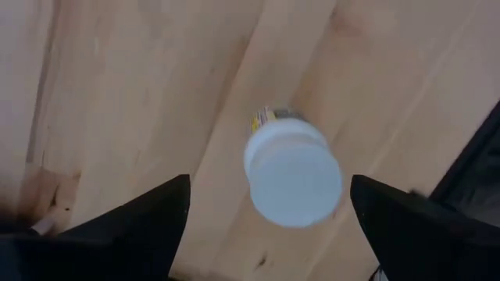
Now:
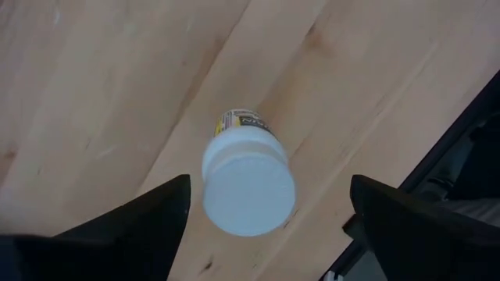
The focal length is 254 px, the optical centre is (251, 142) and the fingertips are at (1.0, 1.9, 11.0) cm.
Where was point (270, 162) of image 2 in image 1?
[312, 150]
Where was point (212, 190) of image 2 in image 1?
[259, 185]
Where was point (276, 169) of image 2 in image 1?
[317, 156]
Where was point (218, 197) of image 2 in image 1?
[265, 191]
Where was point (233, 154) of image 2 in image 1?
[272, 148]
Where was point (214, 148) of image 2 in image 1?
[253, 145]
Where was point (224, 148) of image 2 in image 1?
[263, 143]
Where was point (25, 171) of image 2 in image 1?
[89, 189]
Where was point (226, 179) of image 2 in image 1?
[271, 173]
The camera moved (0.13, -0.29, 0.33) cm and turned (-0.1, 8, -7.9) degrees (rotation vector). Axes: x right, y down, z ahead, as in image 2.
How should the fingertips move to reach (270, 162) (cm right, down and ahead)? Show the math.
In image 1: (312, 150)
Lens distortion: small
With the camera's turn undone = (312, 150) rotated by (0.1, -8, 7.9) degrees = (274, 155)
Shift in y = 155 - 162 = -7 px, too small to triangulate
Depth by eye ≈ 11.5 cm
Right of the camera = (x - centre x) · depth / focal length = (270 - 251) · 11.5 / 254 = 0.9 cm
Down from the camera = (y - centre y) · depth / focal length = (162 - 142) · 11.5 / 254 = 0.9 cm
Offset = (right, down, depth) - fingertips = (0.9, 0.9, 11.5) - (1.0, 1.9, 11.0) = (-0.1, -1.0, 0.5) cm
Between the fingers? maybe
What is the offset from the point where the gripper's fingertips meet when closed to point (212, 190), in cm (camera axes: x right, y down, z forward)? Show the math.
In image 1: (259, 185)
Lens distortion: small
With the camera's turn undone = (259, 185) rotated by (0.1, -8, 7.9) degrees = (218, 183)
Shift in y = 183 - 190 = -7 px, too small to triangulate
Depth by eye ≈ 11.6 cm
Right of the camera = (x - centre x) · depth / focal length = (212 - 251) · 11.6 / 254 = -1.8 cm
Down from the camera = (y - centre y) · depth / focal length = (190 - 142) · 11.6 / 254 = 2.2 cm
Offset = (right, down, depth) - fingertips = (-1.8, 2.2, 11.6) - (1.0, 1.9, 11.0) = (-2.8, 0.3, 0.6) cm
Between the fingers? maybe
